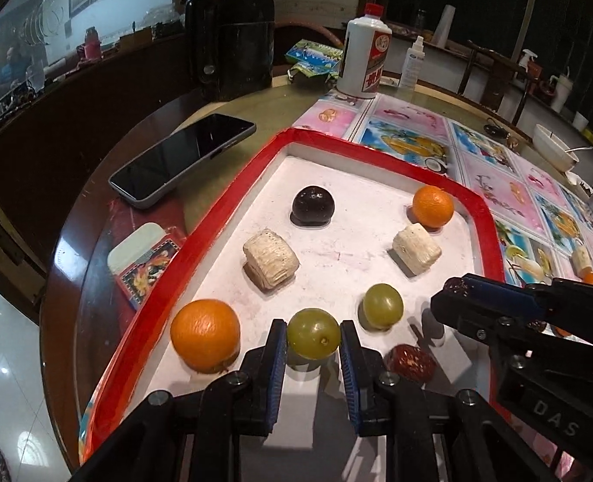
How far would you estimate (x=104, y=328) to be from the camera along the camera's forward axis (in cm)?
14.1

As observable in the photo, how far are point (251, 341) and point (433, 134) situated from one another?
1.291 feet

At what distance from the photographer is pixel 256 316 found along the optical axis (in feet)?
0.485

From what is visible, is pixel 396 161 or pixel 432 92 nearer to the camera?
pixel 396 161

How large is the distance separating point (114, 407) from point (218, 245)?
120 mm

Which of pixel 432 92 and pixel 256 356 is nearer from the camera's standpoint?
pixel 256 356

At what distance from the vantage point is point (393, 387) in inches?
2.75

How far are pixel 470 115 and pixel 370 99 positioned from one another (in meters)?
0.303

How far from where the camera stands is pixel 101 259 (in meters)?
0.175

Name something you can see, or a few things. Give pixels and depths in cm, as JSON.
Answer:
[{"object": "round green grape", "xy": [313, 333], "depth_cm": 10.6}, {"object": "phone", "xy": [182, 158], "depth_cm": 23.8}, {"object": "red-rimmed tray", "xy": [212, 242], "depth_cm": 16.6}]

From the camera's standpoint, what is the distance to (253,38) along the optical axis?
1.249ft

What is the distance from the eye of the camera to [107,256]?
0.176 metres

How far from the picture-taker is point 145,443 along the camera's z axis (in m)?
0.045

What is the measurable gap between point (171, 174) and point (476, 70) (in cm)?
158.2

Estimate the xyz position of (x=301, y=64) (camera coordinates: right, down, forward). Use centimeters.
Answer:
(0.5, -36.0, 45.7)

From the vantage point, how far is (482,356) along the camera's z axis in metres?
0.134

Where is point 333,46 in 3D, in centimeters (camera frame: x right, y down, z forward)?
(19.1, -115.3, 125.2)

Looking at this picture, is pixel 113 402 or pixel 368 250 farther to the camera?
pixel 368 250
